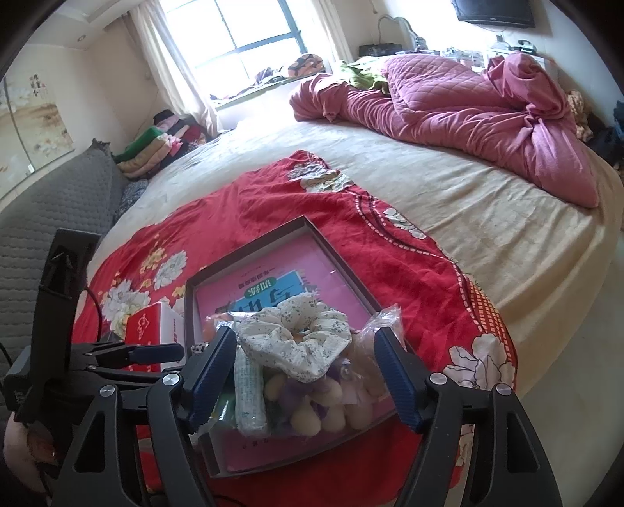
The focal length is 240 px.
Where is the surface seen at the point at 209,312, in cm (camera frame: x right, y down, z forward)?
(-14.7, 6.9, 33.7)

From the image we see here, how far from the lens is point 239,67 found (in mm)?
2385

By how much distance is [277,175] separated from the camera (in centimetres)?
60.0

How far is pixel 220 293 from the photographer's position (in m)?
0.356

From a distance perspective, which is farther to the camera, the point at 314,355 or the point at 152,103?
the point at 152,103

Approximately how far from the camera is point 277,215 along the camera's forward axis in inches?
17.60

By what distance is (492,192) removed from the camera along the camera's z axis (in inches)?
12.71

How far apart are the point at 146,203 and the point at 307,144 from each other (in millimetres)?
878

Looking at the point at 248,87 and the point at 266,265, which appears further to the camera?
the point at 248,87

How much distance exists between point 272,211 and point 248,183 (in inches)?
8.33

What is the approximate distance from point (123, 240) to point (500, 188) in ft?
3.893

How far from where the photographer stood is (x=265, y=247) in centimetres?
38.2

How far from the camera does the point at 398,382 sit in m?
0.086

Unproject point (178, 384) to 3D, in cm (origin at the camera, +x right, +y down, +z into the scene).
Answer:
(-4.8, 4.4, 7.3)

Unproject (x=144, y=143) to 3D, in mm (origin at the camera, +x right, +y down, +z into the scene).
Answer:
(-1300, -986, 1416)

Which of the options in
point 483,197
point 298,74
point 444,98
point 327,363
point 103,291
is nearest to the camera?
point 327,363

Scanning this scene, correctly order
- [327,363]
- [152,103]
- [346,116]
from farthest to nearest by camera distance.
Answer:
[152,103]
[346,116]
[327,363]

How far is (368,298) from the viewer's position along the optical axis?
253 mm

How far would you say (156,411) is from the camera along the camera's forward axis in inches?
2.28

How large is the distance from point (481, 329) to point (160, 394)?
0.862 ft

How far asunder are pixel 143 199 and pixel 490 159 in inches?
60.07

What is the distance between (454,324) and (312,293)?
175 mm

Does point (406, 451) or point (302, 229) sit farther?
point (302, 229)
